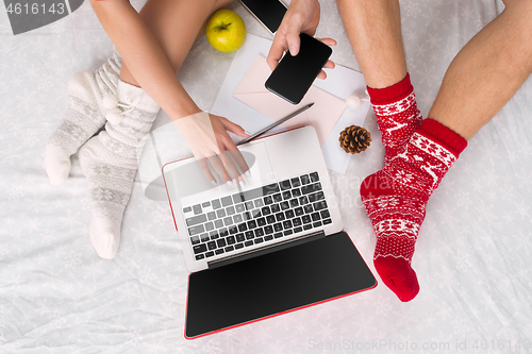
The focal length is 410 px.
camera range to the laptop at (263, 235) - 75.1 cm.
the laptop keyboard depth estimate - 75.1 cm.
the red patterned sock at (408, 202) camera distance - 75.7 cm.
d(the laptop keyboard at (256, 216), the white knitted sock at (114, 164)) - 30.1 cm.
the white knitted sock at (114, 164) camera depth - 79.8 cm.
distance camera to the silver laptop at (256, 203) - 75.1 cm.
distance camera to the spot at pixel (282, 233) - 75.3 cm.
